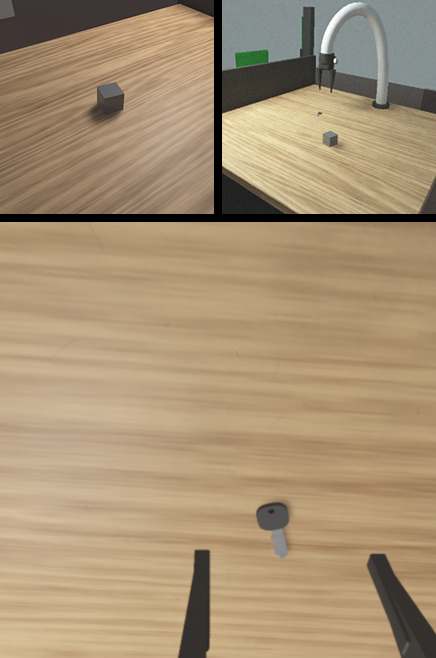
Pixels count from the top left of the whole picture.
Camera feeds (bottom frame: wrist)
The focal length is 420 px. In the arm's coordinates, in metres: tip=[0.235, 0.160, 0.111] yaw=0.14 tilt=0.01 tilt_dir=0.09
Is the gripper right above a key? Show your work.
Key: pixel (274, 524)
Spot straight below the gripper: (262, 432)
Error right in the image ≈ 0.013 m
Error up in the image ≈ -0.065 m
Image right, in the arm's axes = (cos(yaw), sin(yaw)) = (cos(0.14), sin(0.14)) = (0.990, 0.140)
Image up, in the arm's axes = (-sin(yaw), cos(yaw)) = (-0.140, 0.990)
Move = error right * image right + error up * image up = 0.013 * (0.990, 0.140) + (-0.065) * (-0.140, 0.990) = (0.022, -0.063) m
New position = tip + move = (0.235, 0.160) + (0.022, -0.063) = (0.257, 0.097) m
Distance to move = sqrt(0.022^2 + (-0.063)^2) = 0.067 m
Lined up (within 0.02 m)? 0.067 >= 0.02, so no
